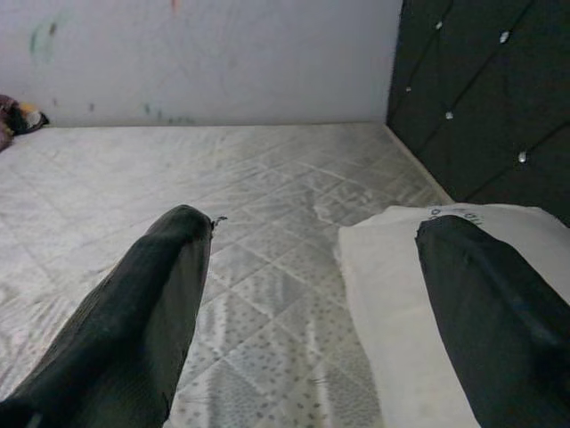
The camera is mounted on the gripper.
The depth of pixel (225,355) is 51.0cm.
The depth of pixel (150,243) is 7.4cm.
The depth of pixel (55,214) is 80.2cm.
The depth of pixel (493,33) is 68.9cm.
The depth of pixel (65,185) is 90.9cm.
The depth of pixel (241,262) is 67.5cm.
